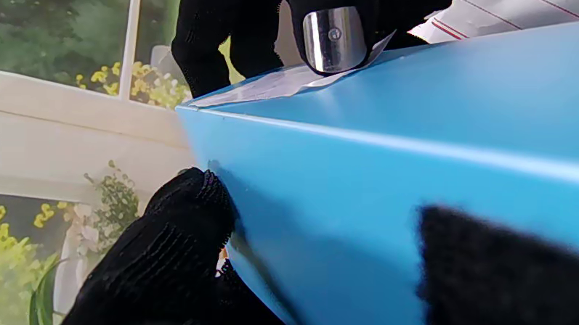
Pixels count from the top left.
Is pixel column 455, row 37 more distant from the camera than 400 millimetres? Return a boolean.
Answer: false
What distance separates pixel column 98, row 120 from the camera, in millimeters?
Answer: 440 millimetres
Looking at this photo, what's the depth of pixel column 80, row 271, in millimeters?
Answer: 388 millimetres
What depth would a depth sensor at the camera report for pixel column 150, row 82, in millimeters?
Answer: 486 millimetres
